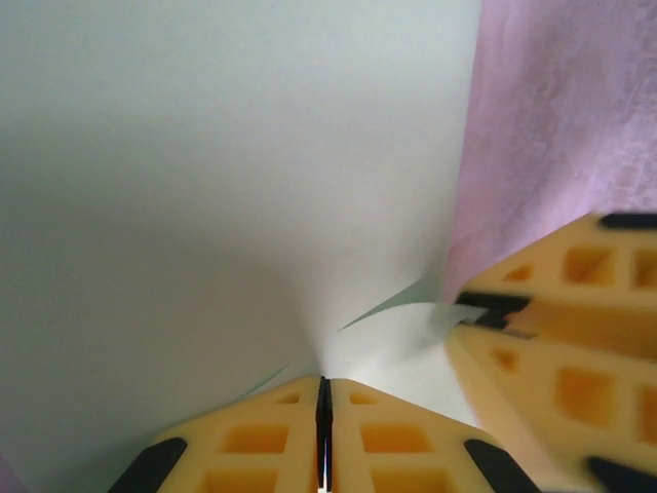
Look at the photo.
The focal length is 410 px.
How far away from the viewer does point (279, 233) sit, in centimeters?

Maybe 7.3 centimeters.

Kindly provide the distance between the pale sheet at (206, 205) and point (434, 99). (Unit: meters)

0.060 meters or so.

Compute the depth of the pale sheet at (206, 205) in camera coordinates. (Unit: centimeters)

Its depth is about 6.2 centimeters.

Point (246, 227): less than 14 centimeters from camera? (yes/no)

Yes

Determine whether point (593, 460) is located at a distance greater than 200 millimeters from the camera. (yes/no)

No

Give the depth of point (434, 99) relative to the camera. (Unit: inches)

3.6 inches from the camera.

